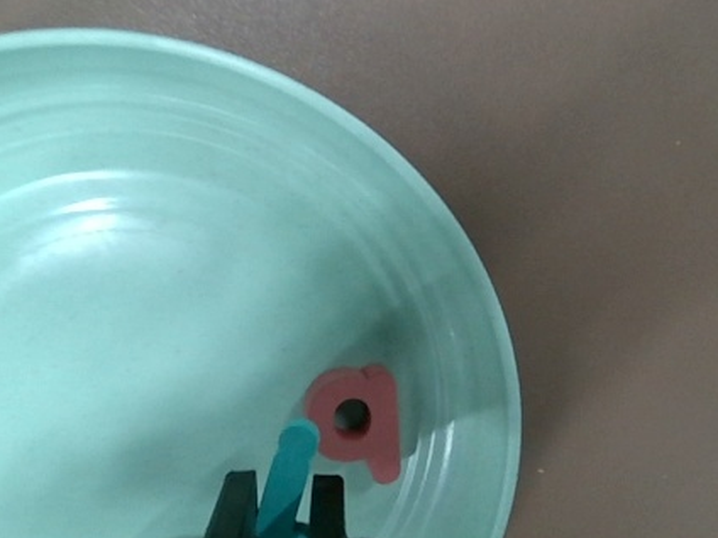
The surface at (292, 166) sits 163 mm from the camera.
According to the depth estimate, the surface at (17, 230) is 158 mm from the camera.
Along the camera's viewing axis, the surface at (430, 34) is 169 mm out.
